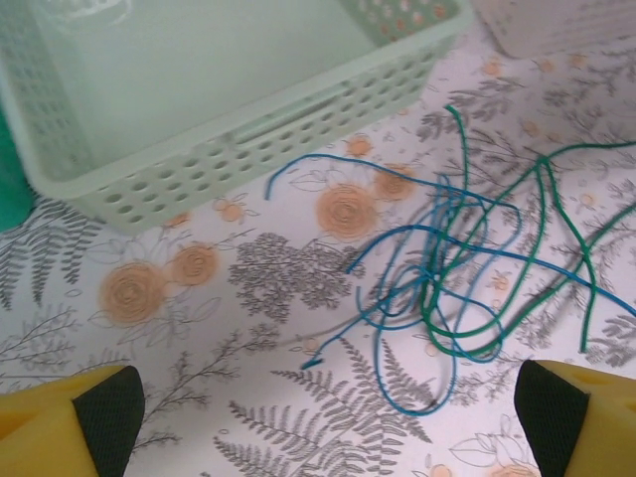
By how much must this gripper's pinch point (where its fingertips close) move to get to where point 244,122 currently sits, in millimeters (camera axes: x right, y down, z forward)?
(-40, -92, 97)

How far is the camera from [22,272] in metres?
0.243

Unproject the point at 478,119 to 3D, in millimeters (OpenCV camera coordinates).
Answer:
(121, -92, 298)

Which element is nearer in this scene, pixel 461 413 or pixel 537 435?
pixel 537 435

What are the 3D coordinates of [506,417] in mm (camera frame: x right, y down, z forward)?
(107, 103, 221)

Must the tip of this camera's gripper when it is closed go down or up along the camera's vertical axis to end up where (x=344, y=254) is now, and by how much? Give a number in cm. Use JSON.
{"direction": "up", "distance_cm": 2.4}

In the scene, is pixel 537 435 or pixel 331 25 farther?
pixel 331 25

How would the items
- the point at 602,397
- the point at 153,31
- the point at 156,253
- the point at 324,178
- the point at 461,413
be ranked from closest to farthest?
1. the point at 602,397
2. the point at 461,413
3. the point at 156,253
4. the point at 324,178
5. the point at 153,31

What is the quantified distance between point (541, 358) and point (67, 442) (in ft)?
0.808

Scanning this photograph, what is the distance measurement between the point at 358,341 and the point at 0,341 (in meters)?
0.213

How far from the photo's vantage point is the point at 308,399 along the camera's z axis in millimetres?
221

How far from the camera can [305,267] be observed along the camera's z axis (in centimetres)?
25.0

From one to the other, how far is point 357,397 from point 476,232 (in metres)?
0.135

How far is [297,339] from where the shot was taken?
234 mm

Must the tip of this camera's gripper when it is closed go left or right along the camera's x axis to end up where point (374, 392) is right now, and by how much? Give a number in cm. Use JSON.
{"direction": "right", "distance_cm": 2.9}

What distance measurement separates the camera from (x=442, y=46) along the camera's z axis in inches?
9.53

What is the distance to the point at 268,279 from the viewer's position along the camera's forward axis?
0.247 m

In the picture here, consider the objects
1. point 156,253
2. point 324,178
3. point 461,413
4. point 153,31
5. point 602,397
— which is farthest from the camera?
point 153,31

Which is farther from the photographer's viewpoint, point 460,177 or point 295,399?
point 460,177

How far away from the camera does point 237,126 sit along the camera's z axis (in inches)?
7.49

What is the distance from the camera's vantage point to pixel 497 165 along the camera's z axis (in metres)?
0.283

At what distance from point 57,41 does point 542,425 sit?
0.399 metres

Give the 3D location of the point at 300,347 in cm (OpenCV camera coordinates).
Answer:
(-1.2, 6.5, 23.2)

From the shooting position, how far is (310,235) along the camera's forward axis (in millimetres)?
259

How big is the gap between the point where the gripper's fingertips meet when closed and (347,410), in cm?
14.2

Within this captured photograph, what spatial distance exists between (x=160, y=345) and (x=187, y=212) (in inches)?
3.46

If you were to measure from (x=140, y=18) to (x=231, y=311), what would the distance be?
263 millimetres
